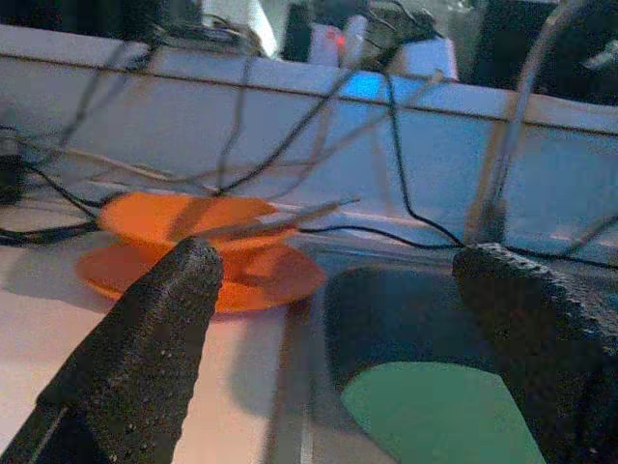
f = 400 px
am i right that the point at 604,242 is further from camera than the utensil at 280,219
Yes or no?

Yes

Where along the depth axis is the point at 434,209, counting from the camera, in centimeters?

57.3 cm

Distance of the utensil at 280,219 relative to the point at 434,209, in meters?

0.267 m

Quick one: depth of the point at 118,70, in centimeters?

51.8 cm

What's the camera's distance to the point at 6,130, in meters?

0.514 m

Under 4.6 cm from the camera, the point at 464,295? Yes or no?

No

